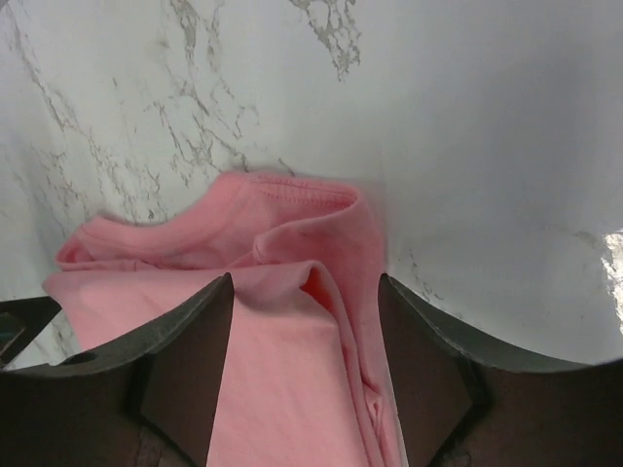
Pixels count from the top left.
- fingertip-to-pink cloth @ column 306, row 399 distance: 57 mm.
